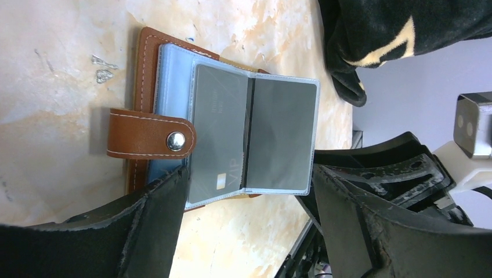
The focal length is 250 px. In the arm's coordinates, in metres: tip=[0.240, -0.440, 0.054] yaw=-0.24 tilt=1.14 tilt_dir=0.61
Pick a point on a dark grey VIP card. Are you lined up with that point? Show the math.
Dark grey VIP card: pixel (221, 86)
Going straight down, the gripper lands at: (213, 164)
Error right in the picture ≈ 0.005 m
Error up in the picture ≈ 0.051 m
Picture right, in the arm's axes = (cos(yaw), sin(yaw)) = (cos(-0.24), sin(-0.24)) = (0.971, -0.238)
Picture up, in the arm's axes = (-sin(yaw), cos(yaw)) = (0.238, 0.971)
Move = error right * picture right + error up * picture up = 0.005 * (0.971, -0.238) + 0.051 * (0.238, 0.971) = (0.017, 0.048) m
Goal = tip + move = (0.240, -0.440) + (0.017, 0.048) = (0.257, -0.392) m
Distance to move = sqrt(0.017^2 + 0.048^2) = 0.051 m
Lined up (within 0.02 m)? 0.051 >= 0.02, so no
